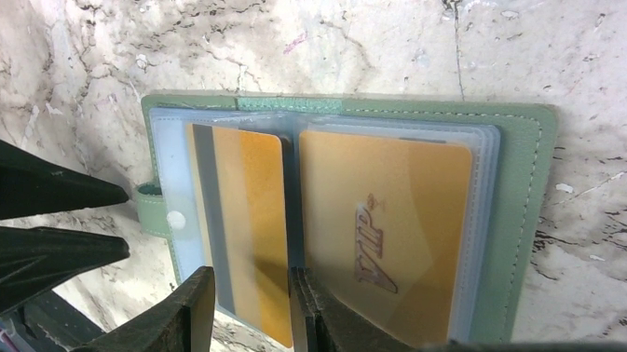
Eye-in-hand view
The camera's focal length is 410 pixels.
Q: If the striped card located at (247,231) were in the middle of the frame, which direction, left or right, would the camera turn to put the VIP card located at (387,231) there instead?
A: Right.
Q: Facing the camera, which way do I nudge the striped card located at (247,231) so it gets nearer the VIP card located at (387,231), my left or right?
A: Left.
